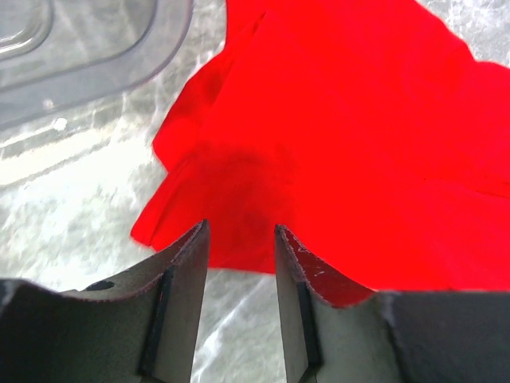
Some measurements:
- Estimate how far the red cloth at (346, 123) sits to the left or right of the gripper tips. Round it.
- Right: 7 cm.
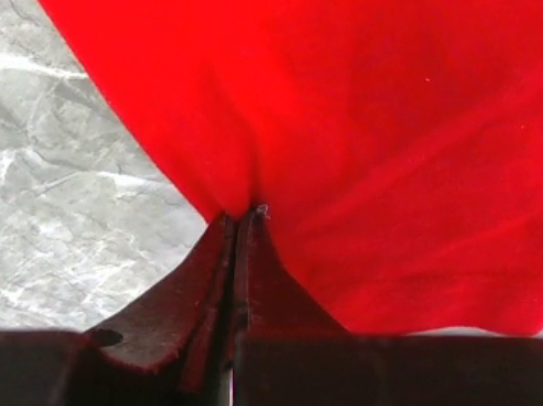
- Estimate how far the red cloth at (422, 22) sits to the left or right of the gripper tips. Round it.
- Right: 4 cm.
